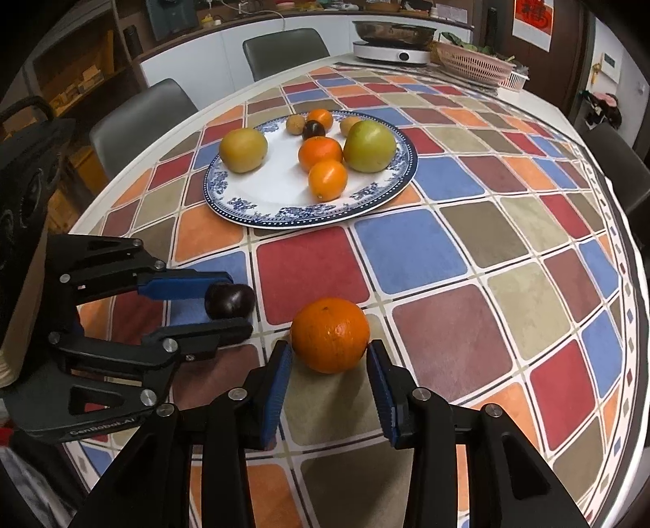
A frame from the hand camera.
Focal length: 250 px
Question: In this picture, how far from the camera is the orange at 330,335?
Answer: 4.4 inches

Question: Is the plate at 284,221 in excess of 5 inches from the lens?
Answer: Yep

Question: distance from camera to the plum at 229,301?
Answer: 5.1 inches

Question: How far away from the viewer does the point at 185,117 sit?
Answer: 24.8 inches

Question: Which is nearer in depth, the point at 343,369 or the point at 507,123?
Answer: The point at 343,369

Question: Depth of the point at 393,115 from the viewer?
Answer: 11.6 inches

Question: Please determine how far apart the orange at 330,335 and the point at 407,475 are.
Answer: 3.6 inches

